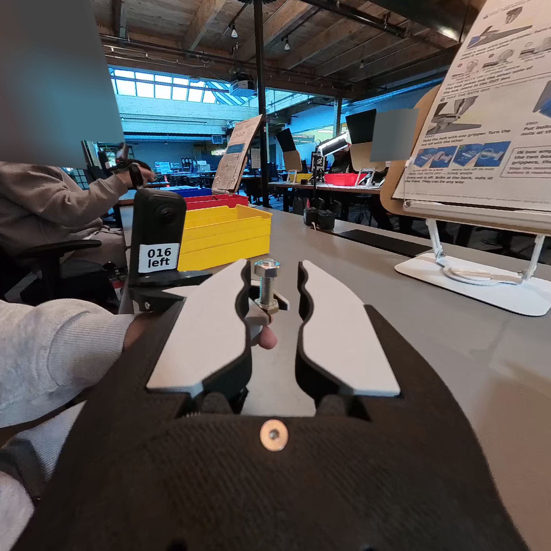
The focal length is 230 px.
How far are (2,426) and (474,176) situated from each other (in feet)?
2.147

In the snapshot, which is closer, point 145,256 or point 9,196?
point 145,256

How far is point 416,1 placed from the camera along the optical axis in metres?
2.594

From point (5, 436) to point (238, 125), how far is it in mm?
1625

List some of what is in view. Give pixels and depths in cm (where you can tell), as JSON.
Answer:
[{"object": "red bin", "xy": [216, 202]}, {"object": "yellow bin", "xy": [226, 235], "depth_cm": 51.7}, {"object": "white document stand", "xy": [477, 283], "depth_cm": 41.4}, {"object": "nut", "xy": [269, 307], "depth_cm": 15.9}, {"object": "bolt", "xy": [266, 287], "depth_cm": 15.4}]

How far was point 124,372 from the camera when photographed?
6.7cm

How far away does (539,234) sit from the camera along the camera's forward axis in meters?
0.301

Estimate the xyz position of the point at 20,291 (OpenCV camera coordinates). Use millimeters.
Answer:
(-1030, 63, 933)

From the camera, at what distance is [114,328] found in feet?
0.757

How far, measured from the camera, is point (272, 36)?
4.425 m

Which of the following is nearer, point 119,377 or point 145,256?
point 119,377

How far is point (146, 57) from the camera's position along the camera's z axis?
185.52 inches

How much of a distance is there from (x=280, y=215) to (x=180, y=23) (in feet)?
18.902

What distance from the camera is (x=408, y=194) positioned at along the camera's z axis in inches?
16.50

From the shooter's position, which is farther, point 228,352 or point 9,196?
point 9,196

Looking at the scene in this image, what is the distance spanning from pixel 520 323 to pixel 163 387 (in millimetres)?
455

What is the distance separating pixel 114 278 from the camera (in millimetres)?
969

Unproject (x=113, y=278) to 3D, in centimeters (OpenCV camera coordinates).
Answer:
(-68.0, 1.3, 97.1)
